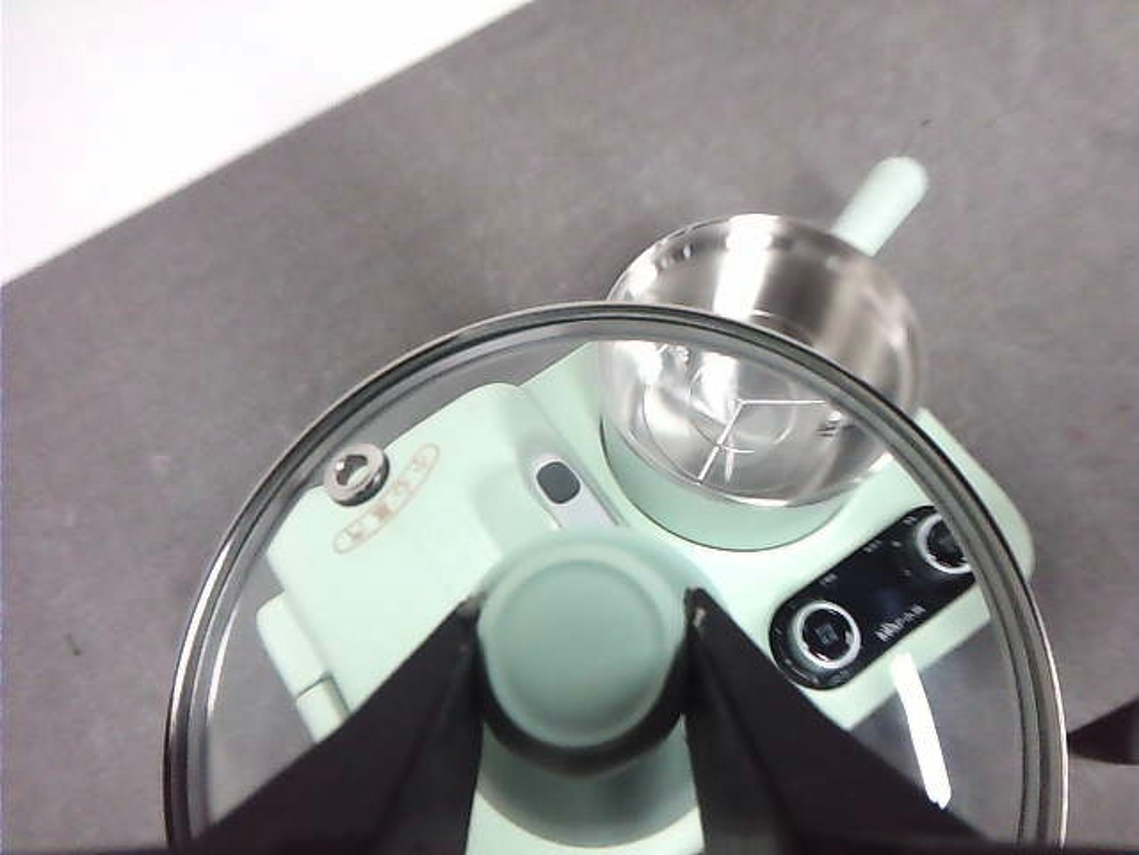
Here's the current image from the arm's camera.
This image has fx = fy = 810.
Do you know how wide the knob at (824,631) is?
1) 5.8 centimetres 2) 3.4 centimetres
2) 3.4 centimetres
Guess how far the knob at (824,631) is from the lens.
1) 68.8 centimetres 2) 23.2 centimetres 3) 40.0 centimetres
3) 40.0 centimetres
